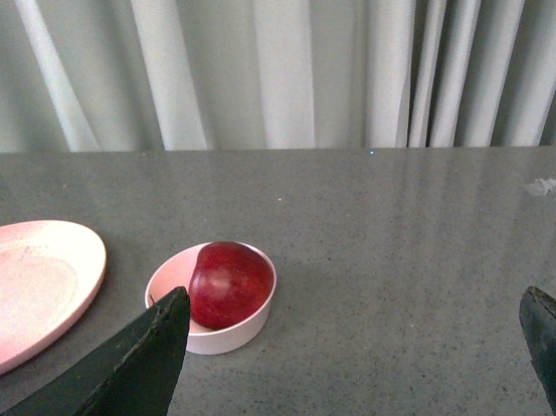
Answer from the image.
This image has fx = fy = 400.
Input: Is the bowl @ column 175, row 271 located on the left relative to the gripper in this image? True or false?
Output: True.
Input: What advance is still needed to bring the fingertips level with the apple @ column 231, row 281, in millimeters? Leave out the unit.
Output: 195
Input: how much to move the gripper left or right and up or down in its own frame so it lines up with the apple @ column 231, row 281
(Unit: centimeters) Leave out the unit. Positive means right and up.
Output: [-8.8, -16.1]
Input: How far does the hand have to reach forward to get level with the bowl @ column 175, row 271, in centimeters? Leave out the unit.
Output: 25.1
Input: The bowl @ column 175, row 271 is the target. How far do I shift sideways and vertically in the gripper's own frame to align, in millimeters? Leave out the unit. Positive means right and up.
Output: [-162, -196]
